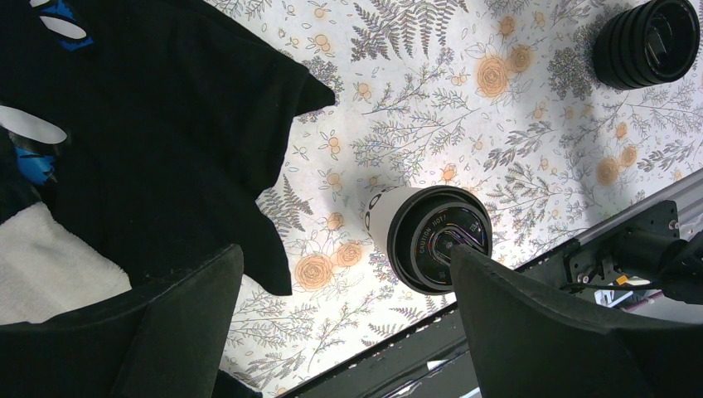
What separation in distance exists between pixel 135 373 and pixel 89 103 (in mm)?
229

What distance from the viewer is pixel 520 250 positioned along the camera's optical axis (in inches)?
17.65

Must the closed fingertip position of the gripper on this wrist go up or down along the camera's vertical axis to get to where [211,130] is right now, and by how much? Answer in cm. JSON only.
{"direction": "up", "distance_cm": 7.7}

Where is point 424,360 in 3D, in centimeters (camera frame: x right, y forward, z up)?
(8.7, 43.2, -19.2)

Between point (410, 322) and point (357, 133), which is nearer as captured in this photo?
point (357, 133)

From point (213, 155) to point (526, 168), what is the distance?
0.354 metres

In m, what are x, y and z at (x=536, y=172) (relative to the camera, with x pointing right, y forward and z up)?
(0.226, 0.436, 0.037)

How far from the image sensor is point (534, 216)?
0.446 metres

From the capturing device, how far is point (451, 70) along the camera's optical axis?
1.248 ft

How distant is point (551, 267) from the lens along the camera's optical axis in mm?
465

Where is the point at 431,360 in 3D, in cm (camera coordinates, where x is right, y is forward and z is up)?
(9.6, 43.5, -19.3)

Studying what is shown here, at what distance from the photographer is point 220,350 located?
12.3cm

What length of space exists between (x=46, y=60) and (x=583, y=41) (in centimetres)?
52.2

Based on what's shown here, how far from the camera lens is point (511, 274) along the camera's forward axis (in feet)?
0.347

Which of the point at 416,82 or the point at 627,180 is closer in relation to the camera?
the point at 416,82

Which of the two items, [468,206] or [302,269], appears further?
[302,269]

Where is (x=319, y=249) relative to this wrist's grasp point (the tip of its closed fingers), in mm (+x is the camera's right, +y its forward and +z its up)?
(-33, 221, -29)

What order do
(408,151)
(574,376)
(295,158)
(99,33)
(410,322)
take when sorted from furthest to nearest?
1. (410,322)
2. (408,151)
3. (295,158)
4. (99,33)
5. (574,376)

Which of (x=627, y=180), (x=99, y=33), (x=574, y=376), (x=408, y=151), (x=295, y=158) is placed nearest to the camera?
(x=574, y=376)

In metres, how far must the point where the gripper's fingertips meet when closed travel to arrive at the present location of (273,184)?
0.183

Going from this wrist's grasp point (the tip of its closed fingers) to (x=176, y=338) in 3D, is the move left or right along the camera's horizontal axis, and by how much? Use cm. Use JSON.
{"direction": "left", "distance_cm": 4.3}

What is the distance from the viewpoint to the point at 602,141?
45.9 cm

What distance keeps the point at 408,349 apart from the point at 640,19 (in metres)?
0.445

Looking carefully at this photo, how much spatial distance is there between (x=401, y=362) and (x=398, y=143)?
257 millimetres

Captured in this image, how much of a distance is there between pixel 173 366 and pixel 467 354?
43.1 centimetres

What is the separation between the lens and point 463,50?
0.380m

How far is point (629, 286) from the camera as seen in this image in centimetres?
48.8
